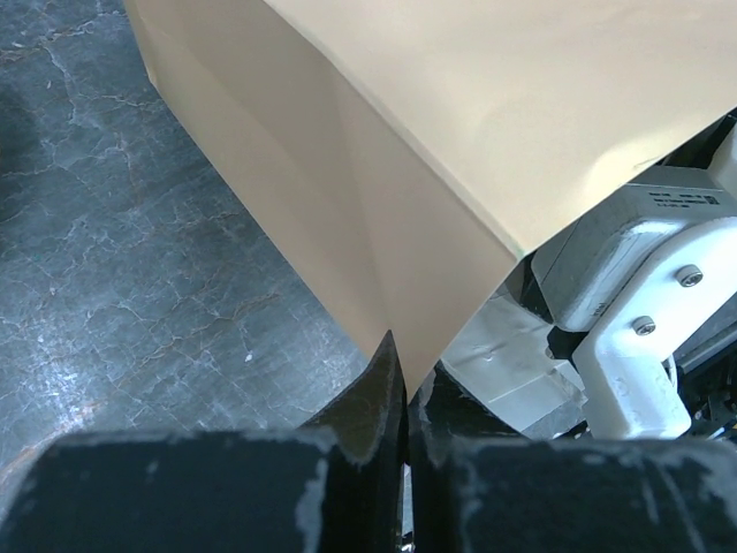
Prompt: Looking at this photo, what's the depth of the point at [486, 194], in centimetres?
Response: 7.8

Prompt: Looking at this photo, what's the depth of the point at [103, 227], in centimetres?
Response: 28.0

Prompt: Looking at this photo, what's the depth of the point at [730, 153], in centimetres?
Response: 12.2

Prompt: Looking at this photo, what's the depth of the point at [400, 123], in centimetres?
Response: 8.5

